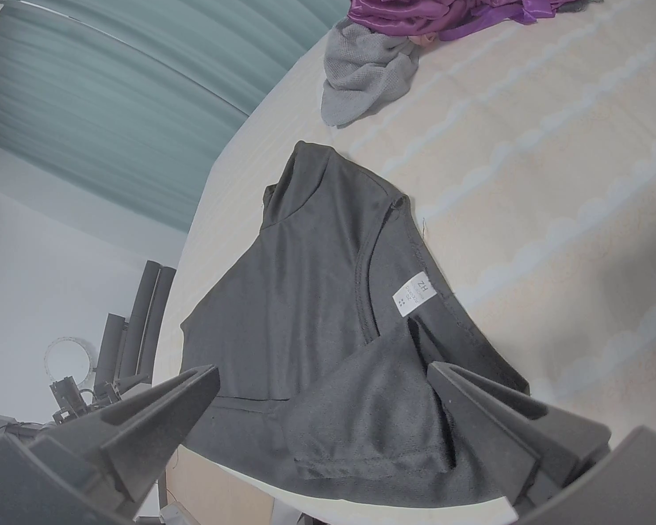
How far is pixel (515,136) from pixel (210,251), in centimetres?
~68.3 cm

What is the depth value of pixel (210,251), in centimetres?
~61.0 cm

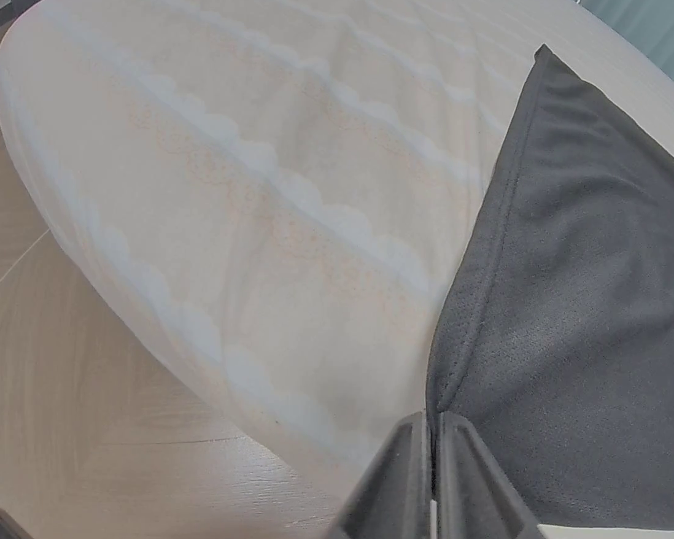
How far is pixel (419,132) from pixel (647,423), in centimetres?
~21.9 cm

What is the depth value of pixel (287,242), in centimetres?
~14.1 cm

